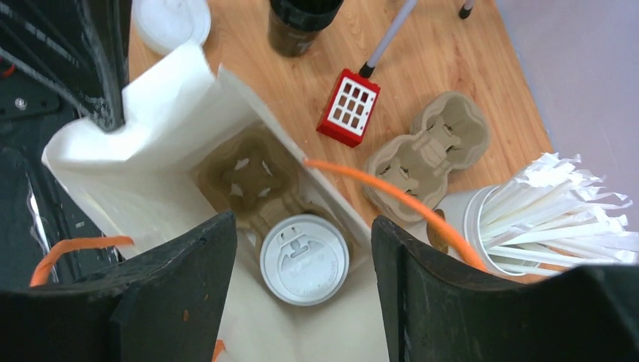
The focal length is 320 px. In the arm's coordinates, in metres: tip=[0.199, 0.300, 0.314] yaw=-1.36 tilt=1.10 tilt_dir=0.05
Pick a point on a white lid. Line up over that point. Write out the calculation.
White lid: pixel (304, 259)
Where the gripper would land: (248, 234)
Error right in the picture ≈ 0.044 m
Error up in the picture ≈ -0.026 m
Picture right, in the arm's axes = (cos(yaw), sin(yaw)) = (cos(-1.36), sin(-1.36)) = (0.209, -0.978)
Picture up, in the arm's axes = (-sin(yaw), cos(yaw)) = (0.978, 0.209)
Move = error right × picture right + error up × picture up = 0.044 × (0.209, -0.978) + (-0.026) × (0.978, 0.209) = (-0.016, -0.048) m
New position = tip + move = (0.199, 0.300) + (-0.016, -0.048) = (0.183, 0.252) m
Distance to move = √((-0.016)² + (-0.048)²) = 0.051 m
Lined up before the move (within 0.02 m)? 0.051 ≥ 0.02, so no
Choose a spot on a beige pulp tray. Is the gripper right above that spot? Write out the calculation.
Beige pulp tray: pixel (245, 177)
Where the gripper would land: (248, 234)
Error right in the picture ≈ -0.007 m
Error up in the picture ≈ 0.070 m
Picture right, in the arm's axes = (cos(yaw), sin(yaw)) = (cos(-1.36), sin(-1.36)) = (0.209, -0.978)
Picture up, in the arm's axes = (-sin(yaw), cos(yaw)) = (0.978, 0.209)
Move = error right × picture right + error up × picture up = -0.007 × (0.209, -0.978) + 0.070 × (0.978, 0.209) = (0.067, 0.021) m
New position = tip + move = (0.199, 0.300) + (0.067, 0.021) = (0.266, 0.321) m
Distance to move = √(0.067² + 0.021²) = 0.070 m
Lined up (within 0.02 m)? 0.070 ≥ 0.02, so no
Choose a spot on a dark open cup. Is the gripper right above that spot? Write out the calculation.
Dark open cup: pixel (302, 23)
Where the gripper would land: (248, 234)
Error right in the picture ≈ 0.045 m
Error up in the picture ≈ 0.244 m
Picture right, in the arm's axes = (cos(yaw), sin(yaw)) = (cos(-1.36), sin(-1.36)) = (0.209, -0.978)
Picture up, in the arm's axes = (-sin(yaw), cos(yaw)) = (0.978, 0.209)
Move = error right × picture right + error up × picture up = 0.045 × (0.209, -0.978) + 0.244 × (0.978, 0.209) = (0.248, 0.007) m
New position = tip + move = (0.199, 0.300) + (0.248, 0.007) = (0.447, 0.307) m
Distance to move = √(0.248² + 0.007²) = 0.248 m
Lined up (within 0.02 m)? 0.248 ≥ 0.02, so no
